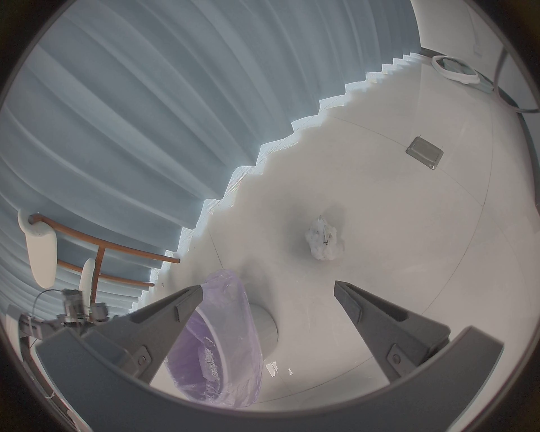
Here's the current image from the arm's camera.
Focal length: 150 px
Q1. What's the depth to the spot at <310, 151> (m)? Answer in a sentence.
A1. It's roughly 0.556 m from the lens.

Q2. Is the spot at <340, 272> farther from the camera than the spot at <180, 153>, or is it the other way around? Answer in a sentence.
A2. It would be the spot at <180, 153>.

Q3. Along the camera's optical axis, how much farther is the spot at <155, 195> than the spot at <353, 263> (m)? Answer in a sentence.
A3. The spot at <155, 195> sits 0.145 m further back.

Q4. Estimate how far from the lens the spot at <400, 245> is. (in m) Tell me briefly.
A4. 0.294 m, roughly.

Q5. I'd like the distance from the camera to the spot at <365, 150>. (in m) Answer in a sentence.
A5. It's 0.439 m away.

Q6. Can you measure the spot at <353, 263> to the spot at <310, 151> (m)? Tell me briefly.
A6. approx 0.448 m

Q7. Next, the distance between the spot at <340, 272> and the spot at <400, 245>. (in m) Tell me briefly.
A7. Looks like 0.177 m.

